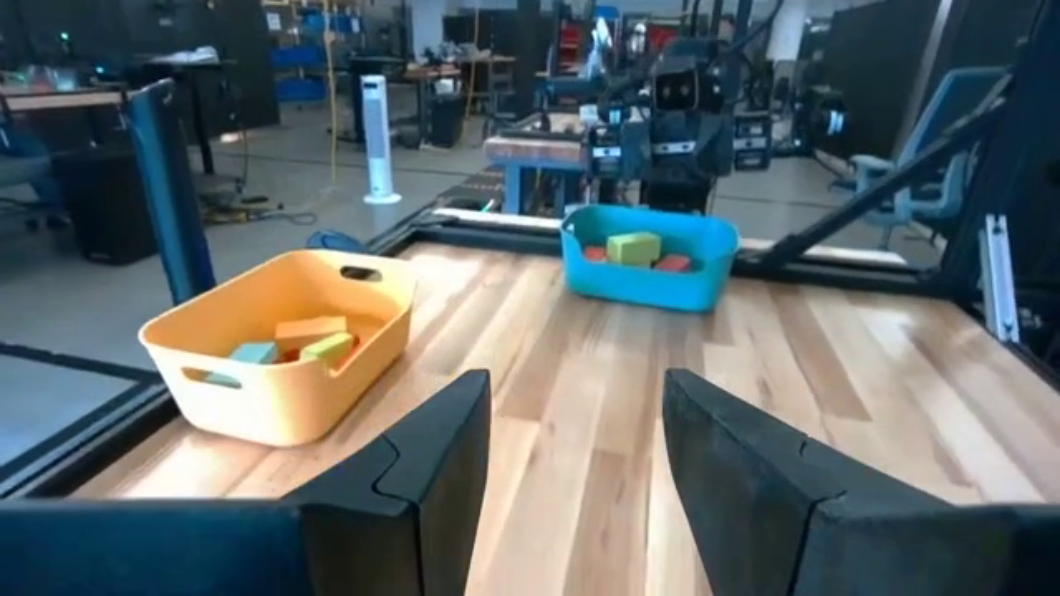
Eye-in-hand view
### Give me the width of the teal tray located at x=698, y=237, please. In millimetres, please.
186 millimetres.

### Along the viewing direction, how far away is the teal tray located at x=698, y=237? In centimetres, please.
68.7 centimetres.

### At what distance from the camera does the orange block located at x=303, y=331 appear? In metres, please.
0.484 metres.

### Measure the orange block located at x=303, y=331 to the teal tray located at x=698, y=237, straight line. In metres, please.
0.477 metres.

